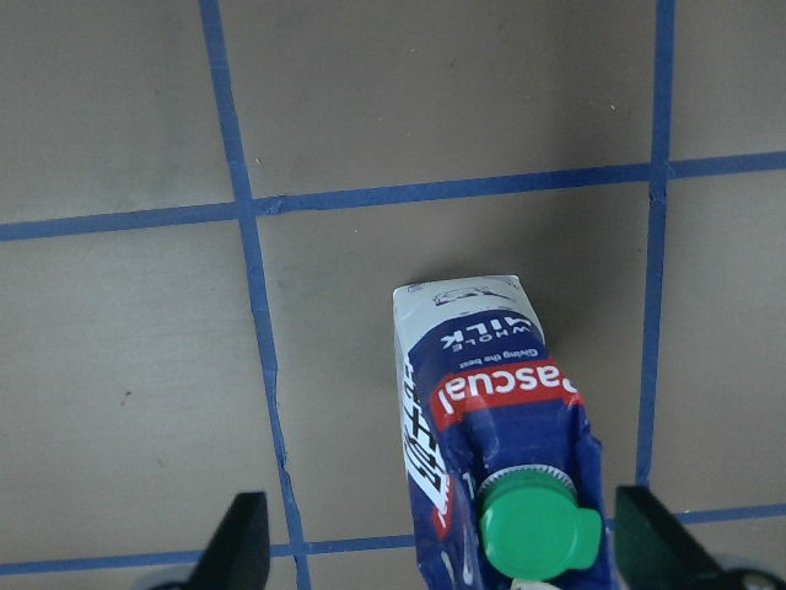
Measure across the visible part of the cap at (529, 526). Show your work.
True size ≈ 3.6 cm
Edges: (479, 526), (602, 526)
Size in the image = 602 − 479 = 123 px
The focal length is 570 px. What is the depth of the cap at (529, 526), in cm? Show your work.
Depth = focal length × true size / size in the image = 570 × 3.6 / 123 = 16.7 cm
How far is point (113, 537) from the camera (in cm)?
39.9
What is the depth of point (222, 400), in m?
0.37
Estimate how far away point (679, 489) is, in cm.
38.8
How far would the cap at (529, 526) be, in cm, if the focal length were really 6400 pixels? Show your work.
Depth = focal length × true size / size in the image = 6400 × 3.6 / 123 = 187.3 cm
